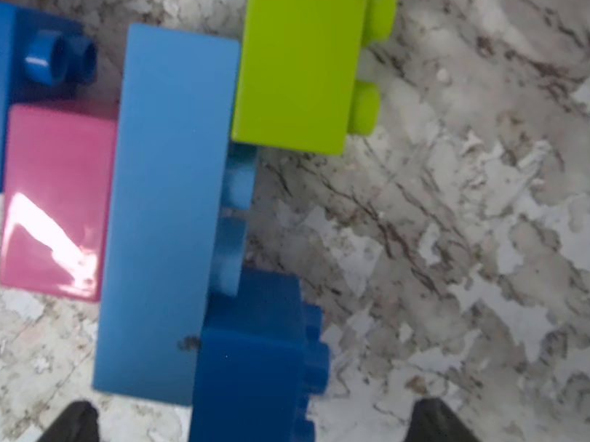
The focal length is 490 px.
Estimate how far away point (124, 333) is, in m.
0.091
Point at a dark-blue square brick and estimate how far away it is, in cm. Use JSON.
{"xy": [250, 384], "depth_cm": 9.1}
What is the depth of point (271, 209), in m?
0.117
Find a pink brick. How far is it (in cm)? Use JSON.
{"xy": [57, 199], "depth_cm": 8.8}
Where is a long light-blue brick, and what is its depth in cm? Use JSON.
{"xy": [166, 206], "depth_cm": 8.7}
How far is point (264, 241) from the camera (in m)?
0.118
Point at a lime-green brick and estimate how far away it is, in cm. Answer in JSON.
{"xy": [297, 46], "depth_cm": 8.3}
